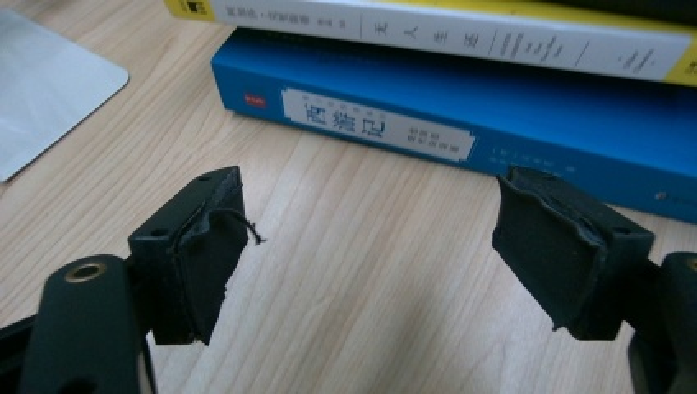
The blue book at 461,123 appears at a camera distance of 140 millimetres.
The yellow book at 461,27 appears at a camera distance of 118 millimetres.
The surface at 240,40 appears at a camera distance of 164 millimetres.
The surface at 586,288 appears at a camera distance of 70 millimetres.
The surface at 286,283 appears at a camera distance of 142 millimetres.
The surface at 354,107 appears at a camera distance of 152 millimetres.
